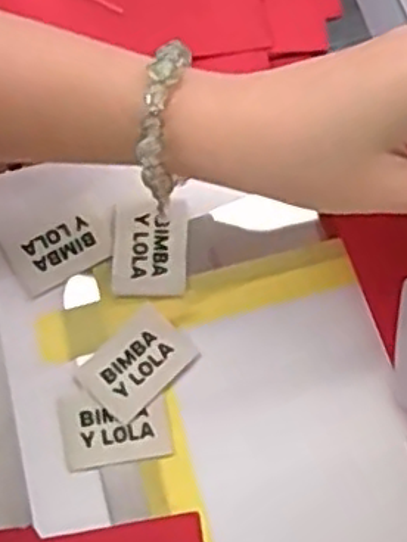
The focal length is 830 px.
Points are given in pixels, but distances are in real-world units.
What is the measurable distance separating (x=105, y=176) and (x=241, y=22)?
0.348ft

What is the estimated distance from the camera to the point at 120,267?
1.310ft

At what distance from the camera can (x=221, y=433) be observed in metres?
0.387

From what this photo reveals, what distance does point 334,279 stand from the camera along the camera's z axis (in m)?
0.393

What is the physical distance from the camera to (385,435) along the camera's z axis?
37.4 centimetres

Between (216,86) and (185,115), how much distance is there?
0.019 m

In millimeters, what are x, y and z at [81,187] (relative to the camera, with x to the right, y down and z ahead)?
(-60, -41, 412)

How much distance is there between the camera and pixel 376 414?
37.6 cm

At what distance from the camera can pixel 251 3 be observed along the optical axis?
43.2 centimetres

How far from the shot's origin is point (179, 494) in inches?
14.71

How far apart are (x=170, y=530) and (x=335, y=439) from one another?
86 mm

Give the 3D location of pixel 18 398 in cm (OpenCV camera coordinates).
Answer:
(-8.6, 5.9, 38.8)

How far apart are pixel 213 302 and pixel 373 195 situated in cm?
12.6

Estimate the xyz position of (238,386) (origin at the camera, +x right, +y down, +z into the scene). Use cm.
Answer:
(1.6, 5.5, 38.9)

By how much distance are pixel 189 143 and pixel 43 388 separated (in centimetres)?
15.2

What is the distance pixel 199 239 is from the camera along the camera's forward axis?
0.405 metres

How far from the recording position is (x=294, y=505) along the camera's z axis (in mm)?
378

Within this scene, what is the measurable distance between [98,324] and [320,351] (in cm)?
10.6
